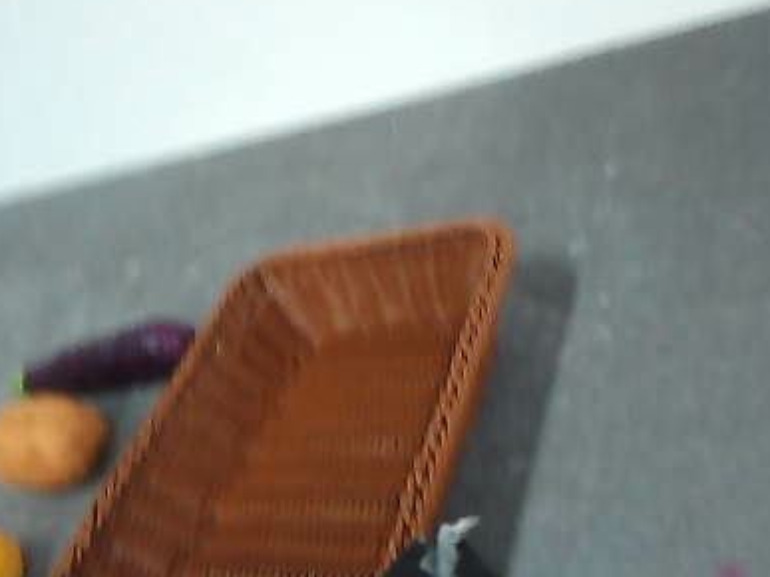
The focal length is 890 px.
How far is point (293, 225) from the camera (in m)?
0.721
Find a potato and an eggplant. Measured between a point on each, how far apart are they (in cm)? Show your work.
Potato: pixel (46, 438), depth ≈ 55.4 cm
Eggplant: pixel (130, 357), depth ≈ 61.6 cm
Difference across the image ≈ 6.0 cm
Depth difference = 61.6 - 55.4 = 6.2 cm
Total distance = sqrt(difference across the image^2 + depth difference^2) = sqrt(6.0^2 + 6.2^2) = 8.6 cm
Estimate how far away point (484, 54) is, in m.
0.778
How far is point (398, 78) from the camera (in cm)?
81.0
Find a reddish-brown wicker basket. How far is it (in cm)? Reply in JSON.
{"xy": [295, 456], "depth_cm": 51.9}
